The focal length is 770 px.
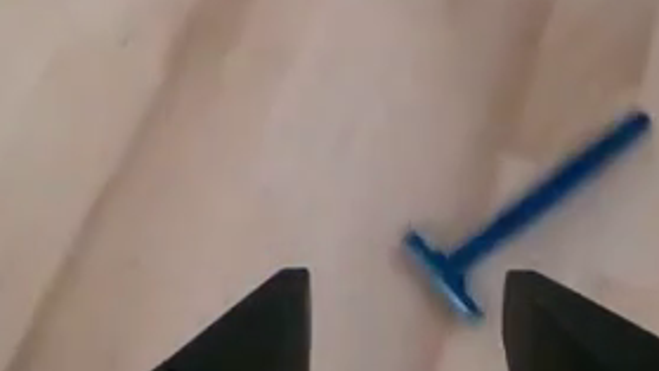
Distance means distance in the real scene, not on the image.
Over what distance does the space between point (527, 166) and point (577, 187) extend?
0.021 meters

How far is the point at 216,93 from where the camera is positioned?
0.306 metres

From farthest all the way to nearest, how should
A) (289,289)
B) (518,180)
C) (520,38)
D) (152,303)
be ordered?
1. (520,38)
2. (518,180)
3. (152,303)
4. (289,289)

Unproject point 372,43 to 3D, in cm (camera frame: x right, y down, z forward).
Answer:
(1.8, -5.9, 31.8)

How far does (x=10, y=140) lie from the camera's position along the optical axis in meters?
0.294

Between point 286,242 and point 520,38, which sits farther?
point 520,38

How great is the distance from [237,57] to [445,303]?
0.128 metres

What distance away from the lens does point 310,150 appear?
29.9 cm

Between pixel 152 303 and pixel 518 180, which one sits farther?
pixel 518 180

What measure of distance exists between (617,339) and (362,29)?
9.99 inches

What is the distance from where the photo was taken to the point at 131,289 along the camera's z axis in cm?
27.5

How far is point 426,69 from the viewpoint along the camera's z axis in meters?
0.315

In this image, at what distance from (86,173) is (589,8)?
221 millimetres

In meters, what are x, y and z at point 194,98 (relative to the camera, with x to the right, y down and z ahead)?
(-0.053, -0.035, 0.304)

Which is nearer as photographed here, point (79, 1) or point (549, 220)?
point (549, 220)

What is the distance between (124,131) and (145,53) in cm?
3.6

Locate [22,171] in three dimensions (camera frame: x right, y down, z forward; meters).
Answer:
(-0.116, -0.005, 0.290)

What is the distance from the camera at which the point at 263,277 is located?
27.9 cm

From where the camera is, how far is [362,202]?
292 millimetres

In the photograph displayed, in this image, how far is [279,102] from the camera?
1.003 feet

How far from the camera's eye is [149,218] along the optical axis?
28.5 cm

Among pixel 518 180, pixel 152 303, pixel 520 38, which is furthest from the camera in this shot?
pixel 520 38

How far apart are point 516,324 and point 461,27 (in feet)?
0.792
